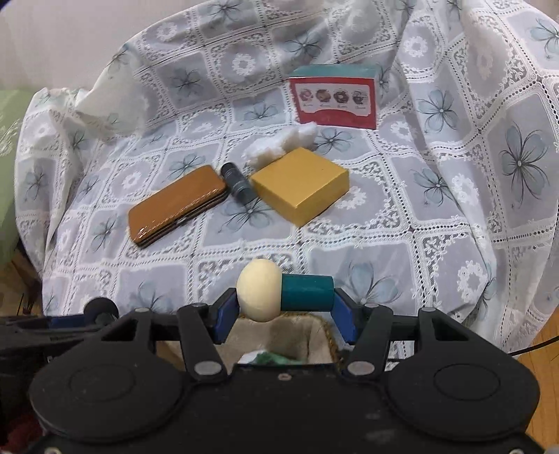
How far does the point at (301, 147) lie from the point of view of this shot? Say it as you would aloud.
Thirty-three centimetres
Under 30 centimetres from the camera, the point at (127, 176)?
No
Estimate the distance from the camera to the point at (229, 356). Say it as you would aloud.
Twenty-eight centimetres
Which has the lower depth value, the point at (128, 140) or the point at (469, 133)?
The point at (469, 133)
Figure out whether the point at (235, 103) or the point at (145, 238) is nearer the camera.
The point at (145, 238)
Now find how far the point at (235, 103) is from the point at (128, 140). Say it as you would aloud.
Twenty-nine centimetres
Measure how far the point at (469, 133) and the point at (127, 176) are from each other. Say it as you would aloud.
Fifty-seven centimetres
